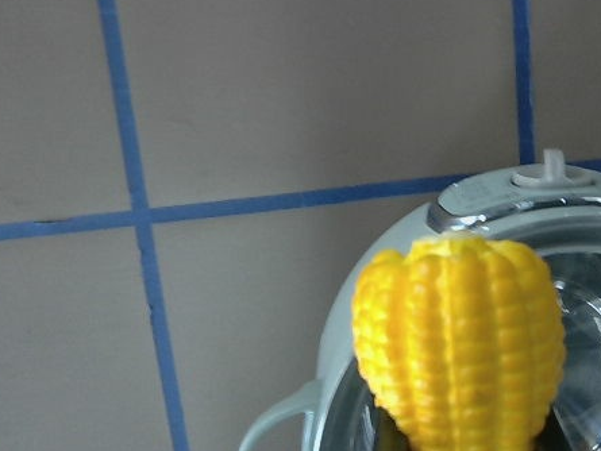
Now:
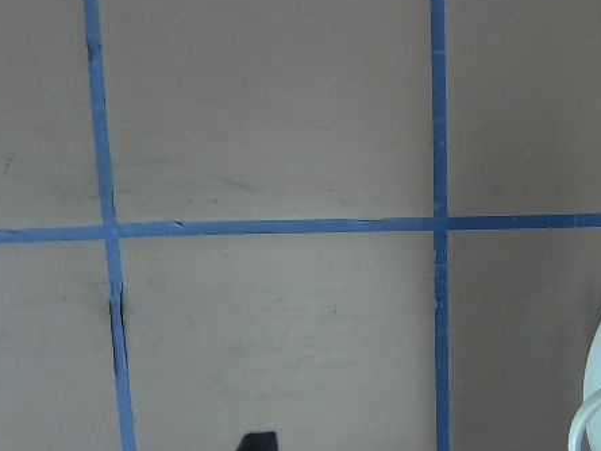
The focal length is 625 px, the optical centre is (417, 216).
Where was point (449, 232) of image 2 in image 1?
[153, 226]
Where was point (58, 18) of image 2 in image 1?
out of view
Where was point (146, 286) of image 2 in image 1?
out of view
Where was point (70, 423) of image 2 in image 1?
out of view
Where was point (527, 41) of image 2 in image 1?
out of view
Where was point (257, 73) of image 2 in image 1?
out of view
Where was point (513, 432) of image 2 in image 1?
[266, 446]
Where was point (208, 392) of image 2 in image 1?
out of view
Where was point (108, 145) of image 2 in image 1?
out of view
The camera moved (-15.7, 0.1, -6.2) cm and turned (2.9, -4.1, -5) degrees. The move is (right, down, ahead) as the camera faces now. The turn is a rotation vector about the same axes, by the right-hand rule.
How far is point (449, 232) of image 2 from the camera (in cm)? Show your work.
Match in image 1: (153, 226)
Lens distortion: small
Without the rotation = (153, 226) rotated by (-2.9, 4.1, 5) degrees = (203, 236)
Parallax in x = 203 − 449 = -246 px
Pixels from centre = 203 − 417 = -214 px
Depth = (focal length × move right − pixels from centre × move ahead) ÷ parallax = (625 × (-15.7) − (-214) × (-6.2)) ÷ (-246) = (-9812.5 − 1326.8) ÷ (-246) = -11139.3 ÷ (-246) = 45.3 cm
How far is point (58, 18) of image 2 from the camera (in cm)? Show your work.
Match in image 1: out of view, so can't triangulate
Depth by eye ≈ 43.1 cm
